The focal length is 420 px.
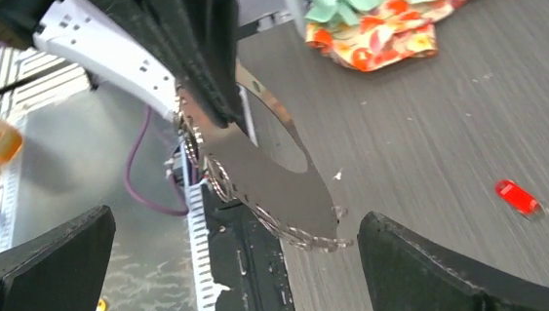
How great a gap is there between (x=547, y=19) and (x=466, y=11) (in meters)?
0.10

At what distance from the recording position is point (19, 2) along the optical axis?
1.548ft

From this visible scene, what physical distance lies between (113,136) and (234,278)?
1.180 feet

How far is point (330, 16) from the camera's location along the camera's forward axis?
0.60 m

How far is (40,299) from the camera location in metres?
0.09

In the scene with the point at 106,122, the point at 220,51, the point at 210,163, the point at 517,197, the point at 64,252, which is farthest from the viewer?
the point at 106,122

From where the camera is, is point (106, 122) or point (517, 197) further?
point (106, 122)

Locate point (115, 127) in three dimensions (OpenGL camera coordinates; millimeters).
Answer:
(-292, 52, -754)

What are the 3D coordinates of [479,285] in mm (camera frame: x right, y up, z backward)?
(38, -24, -81)

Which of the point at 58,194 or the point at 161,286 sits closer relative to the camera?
the point at 161,286

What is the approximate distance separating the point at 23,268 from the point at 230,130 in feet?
0.48

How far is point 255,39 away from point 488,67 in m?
0.37

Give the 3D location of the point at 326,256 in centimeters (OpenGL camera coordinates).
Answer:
(6.5, -13.0, -54.2)

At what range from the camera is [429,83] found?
2.029 feet

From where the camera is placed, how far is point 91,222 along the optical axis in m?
0.12

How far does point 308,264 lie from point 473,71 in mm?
352

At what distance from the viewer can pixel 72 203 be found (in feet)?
2.29

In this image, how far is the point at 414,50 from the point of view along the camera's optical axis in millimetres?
618

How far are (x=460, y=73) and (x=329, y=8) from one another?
0.21 metres

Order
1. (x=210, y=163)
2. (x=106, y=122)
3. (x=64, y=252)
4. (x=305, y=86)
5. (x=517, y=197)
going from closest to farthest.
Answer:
1. (x=64, y=252)
2. (x=210, y=163)
3. (x=517, y=197)
4. (x=305, y=86)
5. (x=106, y=122)

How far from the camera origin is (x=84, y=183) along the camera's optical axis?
712mm

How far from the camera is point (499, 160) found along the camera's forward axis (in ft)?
1.78

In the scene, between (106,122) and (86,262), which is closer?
(86,262)
